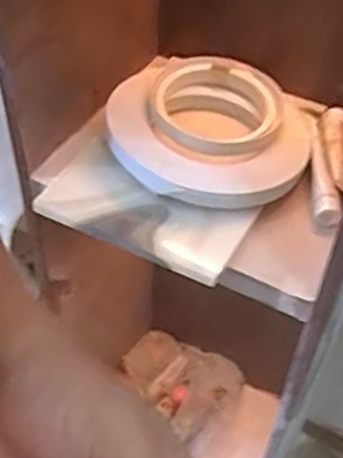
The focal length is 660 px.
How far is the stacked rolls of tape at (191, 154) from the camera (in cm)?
86.3
